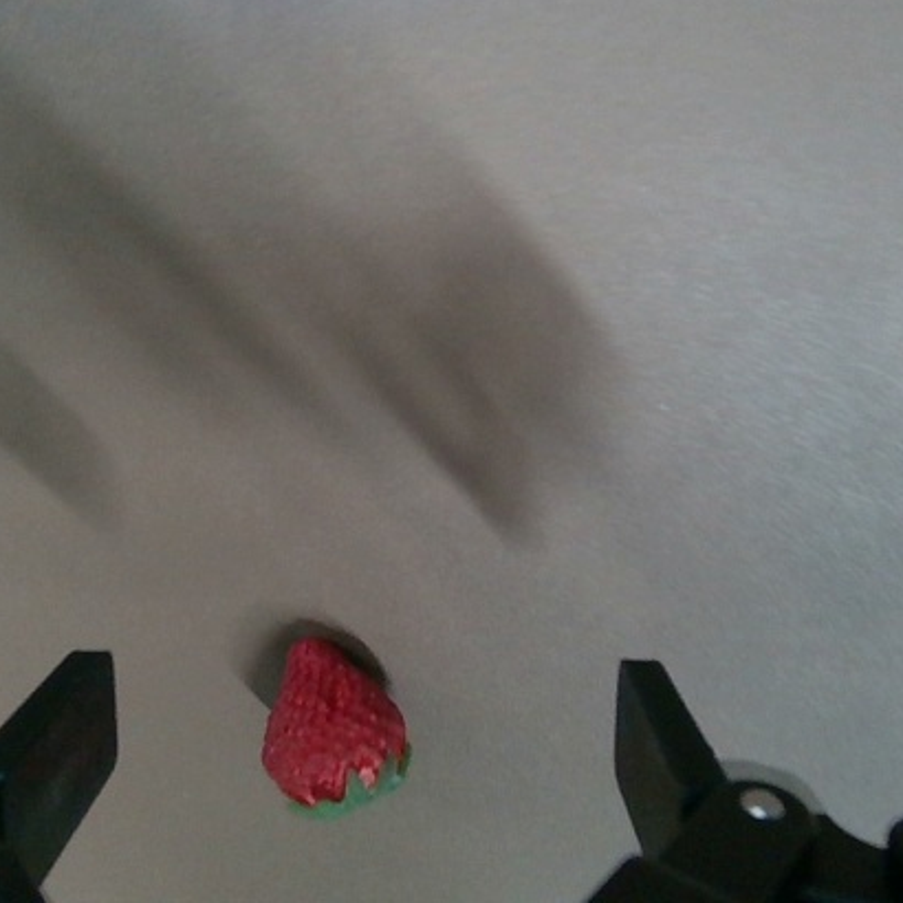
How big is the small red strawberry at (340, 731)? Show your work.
True size ≈ 3.1 cm
Edge pixels: (318, 810), (358, 669)
Size in pixels = sqrt((358 - 318)^2 + (810 - 669)^2) = 147 px
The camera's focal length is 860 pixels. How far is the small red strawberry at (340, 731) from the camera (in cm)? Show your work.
Distance from the camera = focal length * true size / size in pixels = 860 * 3.1 / 147 = 18.1 cm
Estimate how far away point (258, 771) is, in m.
0.215
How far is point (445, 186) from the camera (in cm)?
15.9
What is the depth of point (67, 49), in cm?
15.4
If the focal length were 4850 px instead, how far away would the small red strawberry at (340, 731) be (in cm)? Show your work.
Distance from the camera = focal length * true size / size in pixels = 4850 * 3.1 / 147 = 102.3 cm
